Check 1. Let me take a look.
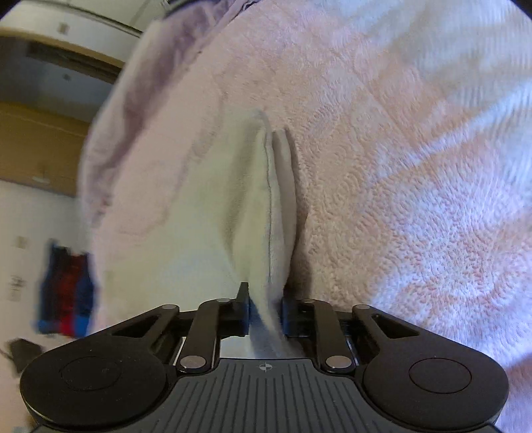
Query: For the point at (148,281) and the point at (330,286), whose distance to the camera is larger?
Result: point at (148,281)
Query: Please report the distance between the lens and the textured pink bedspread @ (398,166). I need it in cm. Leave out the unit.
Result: 12.5
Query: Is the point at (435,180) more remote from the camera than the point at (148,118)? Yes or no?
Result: no
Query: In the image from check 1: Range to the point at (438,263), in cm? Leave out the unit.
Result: 10.1
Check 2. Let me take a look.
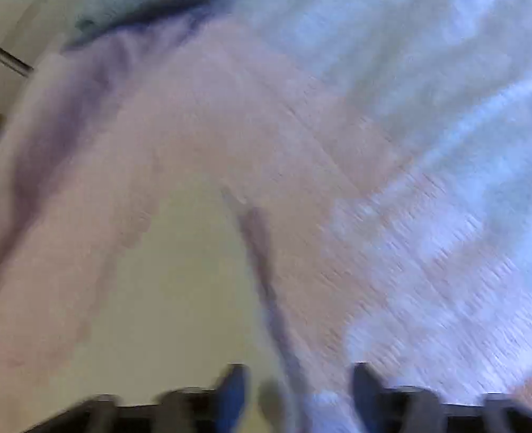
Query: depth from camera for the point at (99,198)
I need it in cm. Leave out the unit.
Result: 40.6
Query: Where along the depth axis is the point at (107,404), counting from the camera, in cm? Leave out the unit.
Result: 7.9
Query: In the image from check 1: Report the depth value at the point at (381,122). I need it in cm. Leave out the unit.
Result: 13.5
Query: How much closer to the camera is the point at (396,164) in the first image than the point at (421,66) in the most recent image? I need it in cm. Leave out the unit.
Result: 10.5
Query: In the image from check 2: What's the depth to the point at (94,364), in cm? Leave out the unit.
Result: 29.8
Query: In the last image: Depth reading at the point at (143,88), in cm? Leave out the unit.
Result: 46.4
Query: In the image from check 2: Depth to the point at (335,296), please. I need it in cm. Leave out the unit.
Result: 19.8
